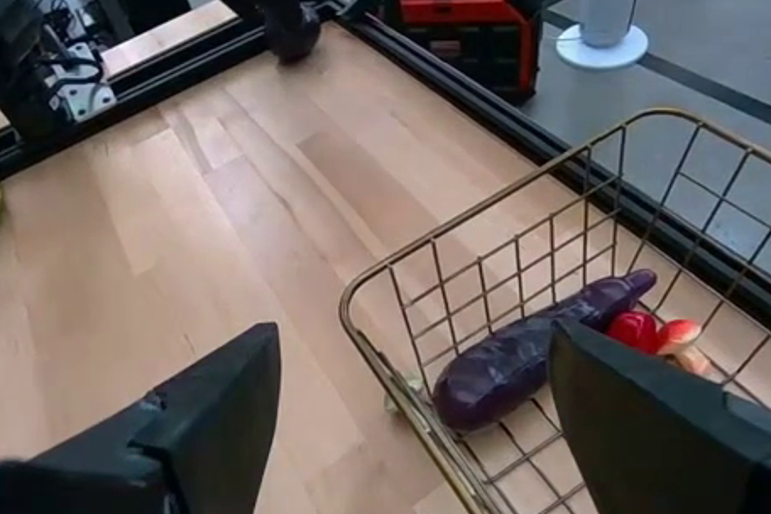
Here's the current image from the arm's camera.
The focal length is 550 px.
Q: lateral offset of the red pepper at pixel (x=646, y=330) from the end effector's fingertips. Answer in a sentence.

Laterally, the red pepper at pixel (x=646, y=330) lies away from the gripper tips by 16.5 centimetres to the right.

How much approach distance remains between the fingertips and the red pepper at pixel (x=646, y=330)? Answer in a sentence.

In the pointing direction, the distance still to close between the jaws and the red pepper at pixel (x=646, y=330) is 20.3 centimetres.

